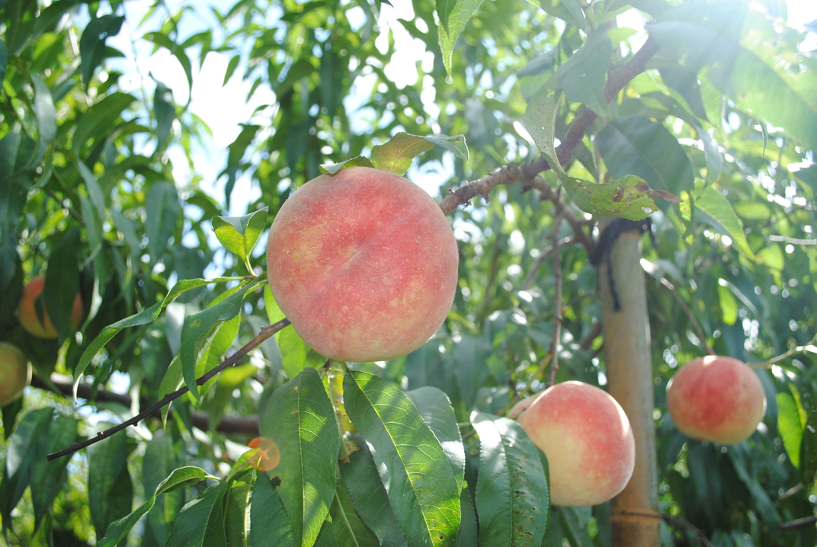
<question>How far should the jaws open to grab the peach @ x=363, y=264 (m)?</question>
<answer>0.082</answer>
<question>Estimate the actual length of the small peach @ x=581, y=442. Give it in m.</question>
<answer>0.073</answer>
